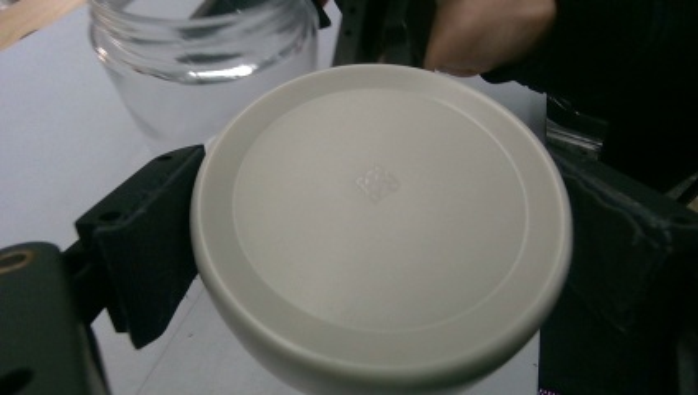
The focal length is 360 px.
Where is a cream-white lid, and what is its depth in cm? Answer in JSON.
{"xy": [382, 223], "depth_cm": 8.0}
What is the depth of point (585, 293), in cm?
8.3
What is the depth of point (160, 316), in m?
0.078
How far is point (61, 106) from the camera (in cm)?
30.0
